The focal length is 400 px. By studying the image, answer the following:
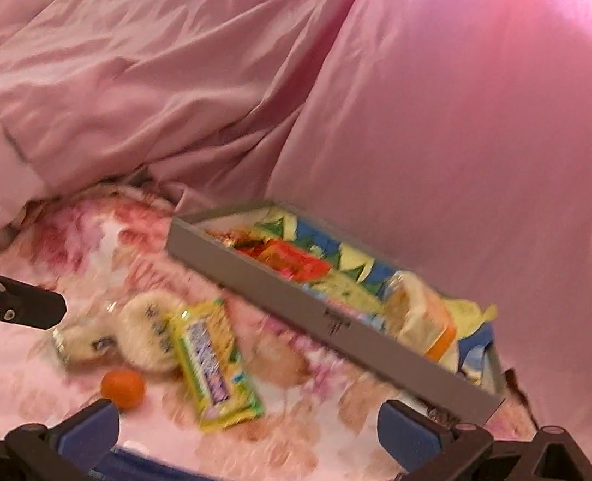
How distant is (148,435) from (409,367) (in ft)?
0.690

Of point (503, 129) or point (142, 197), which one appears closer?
point (142, 197)

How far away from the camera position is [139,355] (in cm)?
30.1

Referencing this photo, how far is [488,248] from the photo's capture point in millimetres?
532

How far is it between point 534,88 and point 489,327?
340 millimetres

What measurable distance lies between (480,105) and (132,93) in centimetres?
44.9

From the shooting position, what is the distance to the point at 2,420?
210 millimetres

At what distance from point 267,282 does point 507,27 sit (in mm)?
473

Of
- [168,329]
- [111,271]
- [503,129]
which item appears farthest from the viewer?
[503,129]

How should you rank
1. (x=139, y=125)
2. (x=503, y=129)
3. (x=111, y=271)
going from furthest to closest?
1. (x=503, y=129)
2. (x=139, y=125)
3. (x=111, y=271)

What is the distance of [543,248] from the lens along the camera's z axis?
19.93 inches

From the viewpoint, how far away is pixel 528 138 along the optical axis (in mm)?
490

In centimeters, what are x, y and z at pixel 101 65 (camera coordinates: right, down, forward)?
(-23.2, -23.0, 43.2)

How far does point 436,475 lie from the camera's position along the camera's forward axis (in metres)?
0.064

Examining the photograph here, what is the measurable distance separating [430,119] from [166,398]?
44.9 centimetres

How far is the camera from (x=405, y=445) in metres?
0.105

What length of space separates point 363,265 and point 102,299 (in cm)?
33.5

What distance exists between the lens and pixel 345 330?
0.317 m

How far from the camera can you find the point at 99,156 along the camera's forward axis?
39.2 centimetres

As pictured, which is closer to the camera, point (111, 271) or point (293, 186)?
point (111, 271)

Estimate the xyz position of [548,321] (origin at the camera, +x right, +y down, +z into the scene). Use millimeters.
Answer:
(371, 100, 498)

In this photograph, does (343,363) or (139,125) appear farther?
(139,125)

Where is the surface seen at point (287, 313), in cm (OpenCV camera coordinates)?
(-0.7, 6.1, 33.5)
